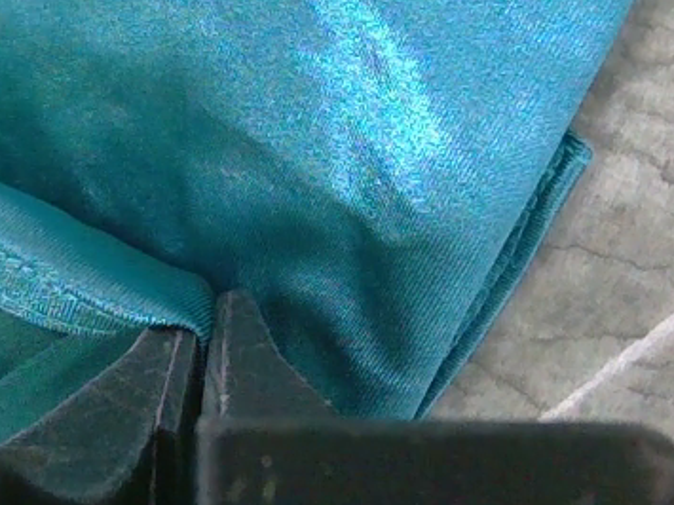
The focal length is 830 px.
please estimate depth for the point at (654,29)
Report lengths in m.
0.122 m
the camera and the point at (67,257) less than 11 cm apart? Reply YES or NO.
NO
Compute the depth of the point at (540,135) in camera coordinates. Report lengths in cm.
12.8 cm
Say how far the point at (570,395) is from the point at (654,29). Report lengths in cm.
5.7 cm
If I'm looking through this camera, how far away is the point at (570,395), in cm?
13.5 cm
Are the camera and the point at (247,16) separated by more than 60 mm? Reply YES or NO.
YES
